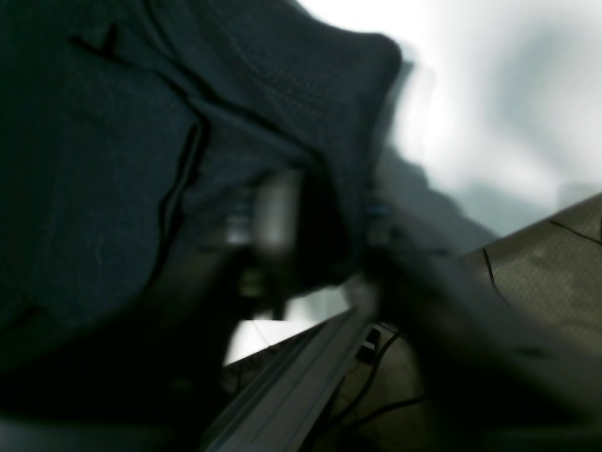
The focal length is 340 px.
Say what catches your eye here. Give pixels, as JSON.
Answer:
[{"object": "dark fabric", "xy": [77, 157]}]

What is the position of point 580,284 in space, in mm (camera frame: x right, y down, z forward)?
(593, 123, 686)

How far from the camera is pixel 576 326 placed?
2.338ft

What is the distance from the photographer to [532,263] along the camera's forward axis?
72.0 cm

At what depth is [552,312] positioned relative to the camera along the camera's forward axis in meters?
0.727

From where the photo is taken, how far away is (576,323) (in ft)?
2.332

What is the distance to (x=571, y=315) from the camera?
0.712 metres

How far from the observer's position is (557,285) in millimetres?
709

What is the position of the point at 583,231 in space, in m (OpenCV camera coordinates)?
(0.575, 0.012, 0.659)

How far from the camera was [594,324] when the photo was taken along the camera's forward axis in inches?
27.40

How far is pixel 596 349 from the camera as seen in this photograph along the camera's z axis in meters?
0.708
